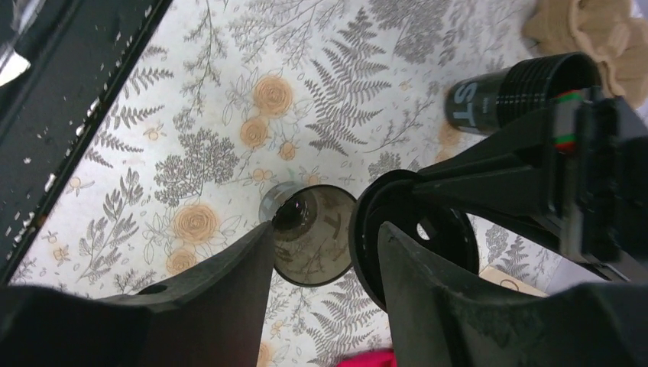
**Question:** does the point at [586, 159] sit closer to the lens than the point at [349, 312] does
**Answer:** Yes

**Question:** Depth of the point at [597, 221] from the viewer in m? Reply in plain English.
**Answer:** The point at [597, 221] sits about 0.127m away.

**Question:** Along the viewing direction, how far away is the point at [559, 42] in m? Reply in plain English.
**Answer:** Roughly 0.406m from the viewpoint.

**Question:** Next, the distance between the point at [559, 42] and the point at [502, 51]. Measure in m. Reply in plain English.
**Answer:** My estimate is 0.064m.

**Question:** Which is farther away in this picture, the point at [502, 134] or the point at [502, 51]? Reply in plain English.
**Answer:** The point at [502, 51], I'd say.

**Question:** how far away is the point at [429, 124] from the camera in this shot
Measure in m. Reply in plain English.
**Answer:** Looks like 0.416m.

